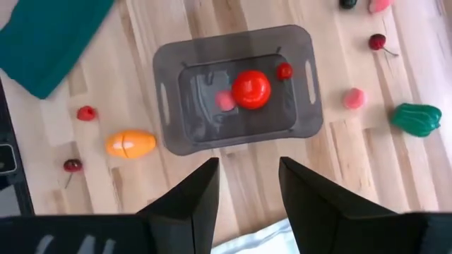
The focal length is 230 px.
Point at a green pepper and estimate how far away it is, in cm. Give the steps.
Pixel: (417, 118)
Edges: (414, 135), (416, 103)
Apparent span = √((416 - 414)² + (135 - 103)²) = 32 px
True span ≈ 4.5 cm
Depth = focal length × true span / apparent span = 230 × 4.5 / 32 = 32.3 cm
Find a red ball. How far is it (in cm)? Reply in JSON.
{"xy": [251, 89], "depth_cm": 31.4}
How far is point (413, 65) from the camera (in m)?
0.35
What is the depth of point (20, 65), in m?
0.35
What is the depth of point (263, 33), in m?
0.29
